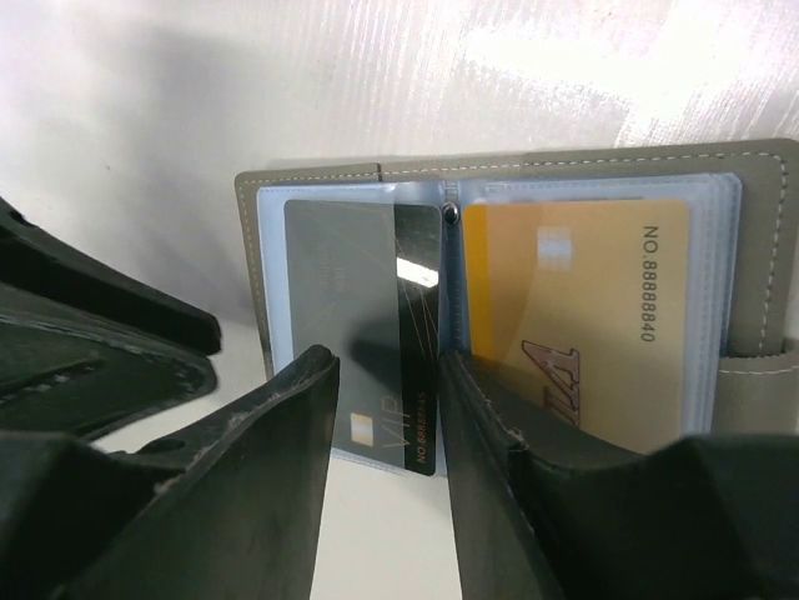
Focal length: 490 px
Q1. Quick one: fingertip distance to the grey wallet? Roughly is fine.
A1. Approx. 0.09 metres.

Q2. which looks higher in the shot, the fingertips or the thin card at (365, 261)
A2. The thin card at (365, 261).

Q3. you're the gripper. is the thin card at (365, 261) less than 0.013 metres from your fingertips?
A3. Nope.

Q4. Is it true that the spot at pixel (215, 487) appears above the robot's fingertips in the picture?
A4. Nope.

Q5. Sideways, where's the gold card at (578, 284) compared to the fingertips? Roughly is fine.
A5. Right 0.05 metres.

